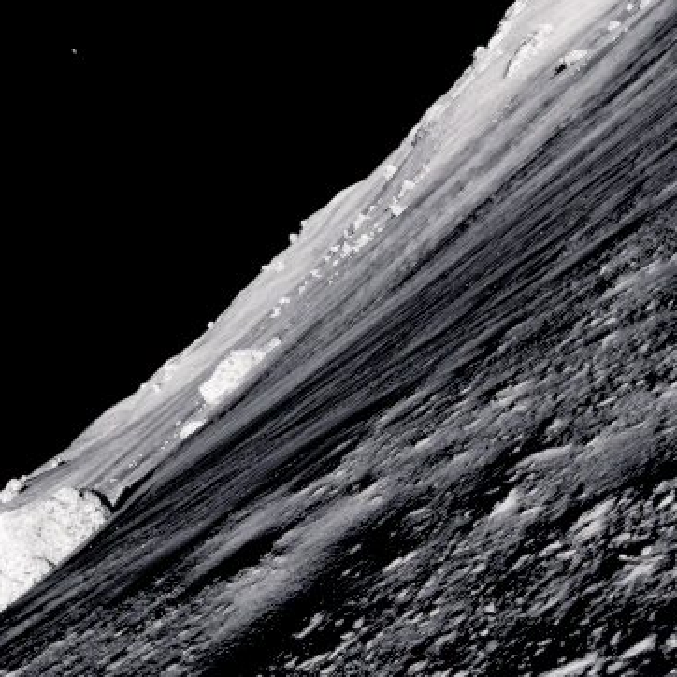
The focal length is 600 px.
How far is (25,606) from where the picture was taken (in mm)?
6274

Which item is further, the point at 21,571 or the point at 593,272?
the point at 21,571

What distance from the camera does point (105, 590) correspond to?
428 cm

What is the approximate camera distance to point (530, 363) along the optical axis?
3.15 m

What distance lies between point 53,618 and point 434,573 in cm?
428

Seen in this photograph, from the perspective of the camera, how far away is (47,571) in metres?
19.8

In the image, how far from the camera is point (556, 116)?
43.7 m

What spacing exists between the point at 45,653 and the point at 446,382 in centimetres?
306

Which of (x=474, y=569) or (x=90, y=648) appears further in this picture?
(x=90, y=648)

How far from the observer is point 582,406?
2288mm

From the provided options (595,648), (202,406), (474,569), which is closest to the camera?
(595,648)

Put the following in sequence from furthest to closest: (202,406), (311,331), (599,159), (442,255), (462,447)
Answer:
(202,406)
(311,331)
(442,255)
(599,159)
(462,447)

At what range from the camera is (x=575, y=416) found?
2.25 meters

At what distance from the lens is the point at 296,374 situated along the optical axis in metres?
20.6

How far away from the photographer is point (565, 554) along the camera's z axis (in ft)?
4.98

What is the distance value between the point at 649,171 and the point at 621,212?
161 cm

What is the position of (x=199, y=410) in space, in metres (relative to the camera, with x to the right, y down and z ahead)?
(-12.86, 6.63, 52.90)

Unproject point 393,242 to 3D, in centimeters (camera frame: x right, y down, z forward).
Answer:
(424, -803, 5330)

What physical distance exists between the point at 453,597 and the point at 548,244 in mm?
6945

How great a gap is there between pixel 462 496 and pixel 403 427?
1301 mm

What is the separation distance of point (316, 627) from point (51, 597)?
5.28 m

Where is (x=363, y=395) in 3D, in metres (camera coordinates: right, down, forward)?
(0.21, 0.57, 5.94)

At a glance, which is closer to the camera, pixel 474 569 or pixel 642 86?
pixel 474 569
